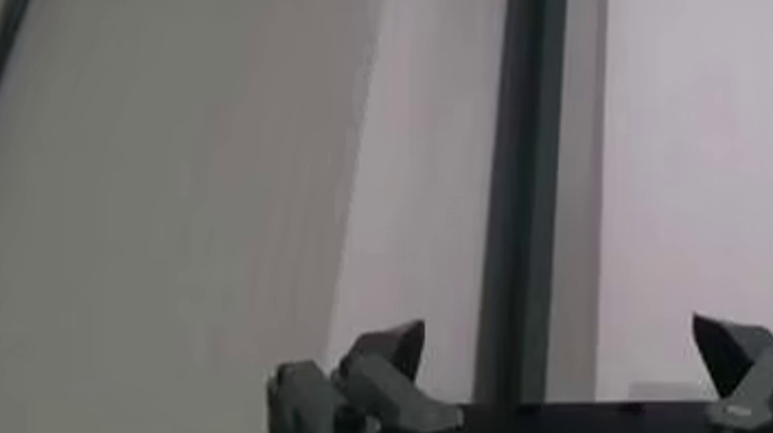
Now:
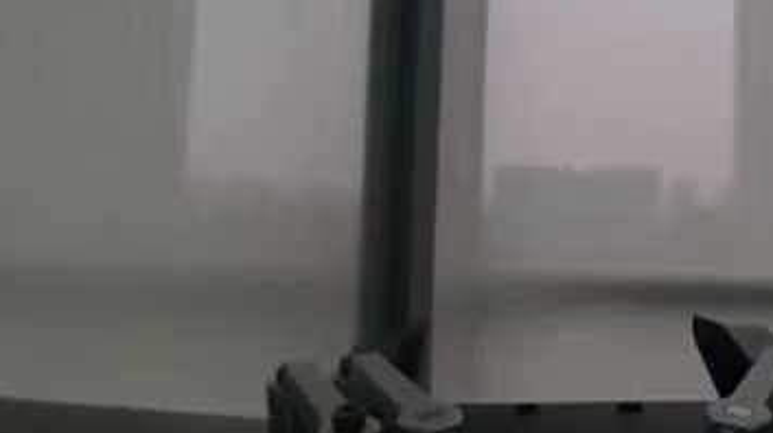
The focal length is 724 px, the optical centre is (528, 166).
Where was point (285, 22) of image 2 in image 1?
[402, 280]
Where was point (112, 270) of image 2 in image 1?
out of view
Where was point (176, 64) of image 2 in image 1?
[301, 318]
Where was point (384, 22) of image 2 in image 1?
[494, 280]
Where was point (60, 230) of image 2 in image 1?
out of view
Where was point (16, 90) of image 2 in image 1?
[161, 339]
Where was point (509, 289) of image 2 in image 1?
out of view
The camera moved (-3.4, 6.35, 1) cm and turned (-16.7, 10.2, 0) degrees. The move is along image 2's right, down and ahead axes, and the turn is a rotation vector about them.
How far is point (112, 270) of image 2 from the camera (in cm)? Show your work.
Match in image 1: out of view, so can't triangulate
Depth by eye ≈ 99.7 cm
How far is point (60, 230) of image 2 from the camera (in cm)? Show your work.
Match in image 1: out of view, so can't triangulate
Depth by eye ≈ 100.8 cm
